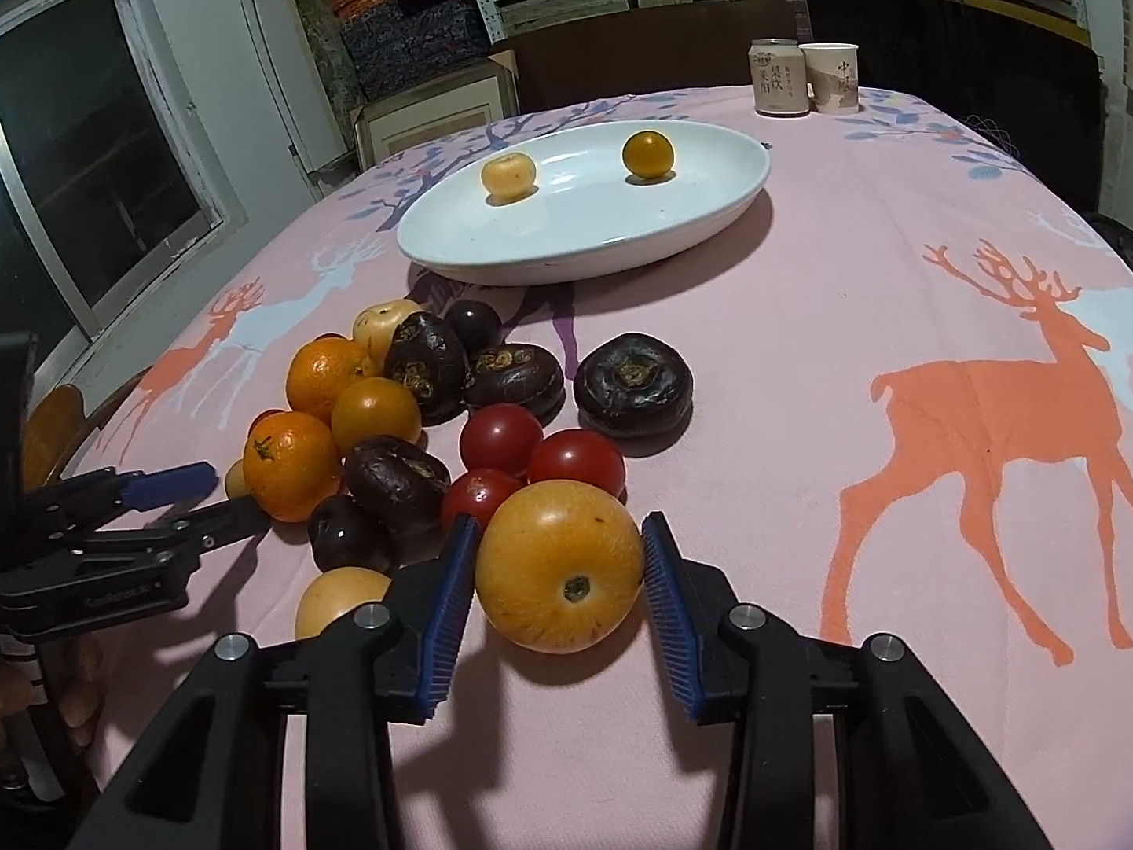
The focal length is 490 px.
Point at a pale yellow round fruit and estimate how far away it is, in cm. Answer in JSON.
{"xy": [560, 561], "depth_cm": 10.6}
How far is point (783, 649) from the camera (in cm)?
6.6
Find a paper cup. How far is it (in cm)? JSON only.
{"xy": [831, 68], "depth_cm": 37.5}
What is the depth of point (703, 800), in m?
0.09
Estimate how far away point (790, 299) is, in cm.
20.9
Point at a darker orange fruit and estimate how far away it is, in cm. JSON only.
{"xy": [290, 450], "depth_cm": 16.7}
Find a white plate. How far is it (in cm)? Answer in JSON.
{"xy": [591, 220], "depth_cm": 30.6}
